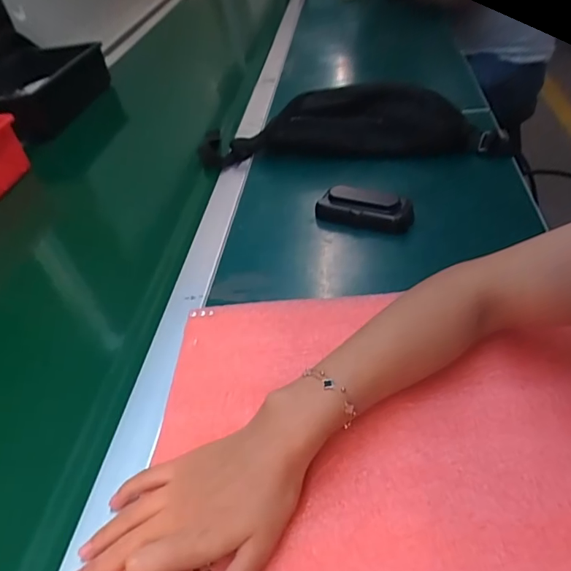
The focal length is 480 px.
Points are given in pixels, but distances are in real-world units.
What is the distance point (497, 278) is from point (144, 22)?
1.033m

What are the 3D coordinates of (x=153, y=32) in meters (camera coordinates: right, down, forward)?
(-0.303, -0.582, 1.096)

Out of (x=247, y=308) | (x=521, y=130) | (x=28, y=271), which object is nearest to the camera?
(x=247, y=308)

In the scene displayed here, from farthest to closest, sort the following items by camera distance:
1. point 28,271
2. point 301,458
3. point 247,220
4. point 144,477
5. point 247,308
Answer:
1. point 28,271
2. point 247,220
3. point 247,308
4. point 144,477
5. point 301,458

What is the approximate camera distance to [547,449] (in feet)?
1.009

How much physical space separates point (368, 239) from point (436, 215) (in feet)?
0.272

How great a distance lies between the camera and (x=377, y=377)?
32.2 cm

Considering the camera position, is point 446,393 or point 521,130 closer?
point 446,393

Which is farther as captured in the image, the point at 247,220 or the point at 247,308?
the point at 247,220

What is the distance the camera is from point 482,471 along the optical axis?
0.305m

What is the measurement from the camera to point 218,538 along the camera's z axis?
279 millimetres

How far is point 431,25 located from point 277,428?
124.3cm

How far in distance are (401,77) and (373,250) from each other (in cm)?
86.7

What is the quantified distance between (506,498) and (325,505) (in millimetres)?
111

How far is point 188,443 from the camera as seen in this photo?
357mm

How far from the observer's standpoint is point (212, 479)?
297mm

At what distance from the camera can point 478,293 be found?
1.131 feet

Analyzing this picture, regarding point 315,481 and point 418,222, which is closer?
point 315,481

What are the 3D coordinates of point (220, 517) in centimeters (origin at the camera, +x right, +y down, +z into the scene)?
(-3.9, 13.8, 28.3)

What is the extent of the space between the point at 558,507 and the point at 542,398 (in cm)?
7.8

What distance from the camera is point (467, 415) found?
338 millimetres

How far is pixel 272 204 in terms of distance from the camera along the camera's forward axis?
57.2 centimetres

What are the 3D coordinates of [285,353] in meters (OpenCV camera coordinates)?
(0.000, 0.057, 0.400)
